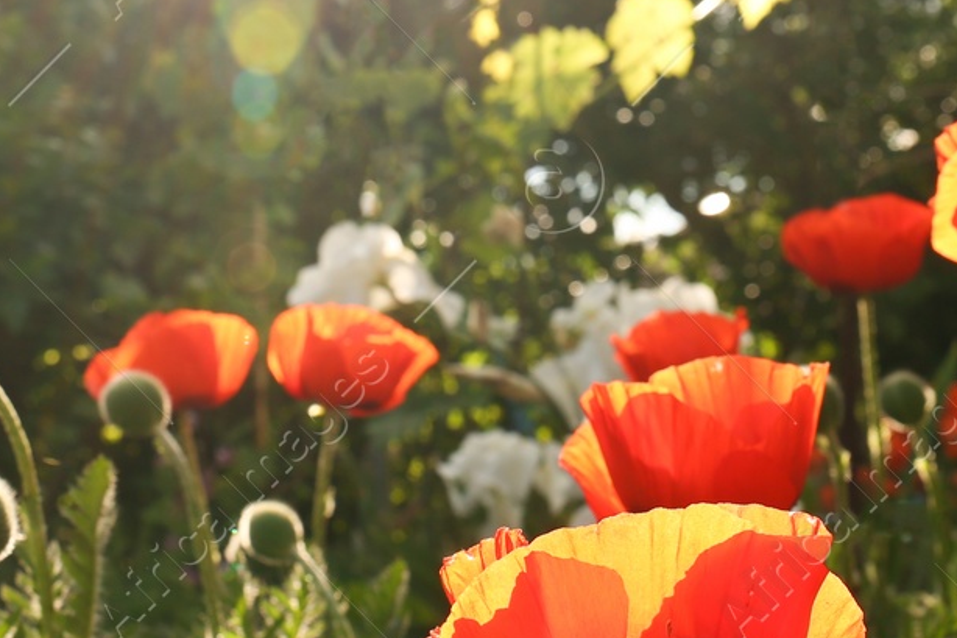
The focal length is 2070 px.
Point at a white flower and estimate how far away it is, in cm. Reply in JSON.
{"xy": [373, 273], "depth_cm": 138.0}
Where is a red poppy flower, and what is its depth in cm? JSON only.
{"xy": [647, 630], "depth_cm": 43.2}
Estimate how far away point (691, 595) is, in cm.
42.9
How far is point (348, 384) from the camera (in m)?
0.929
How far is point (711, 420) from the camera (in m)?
0.544
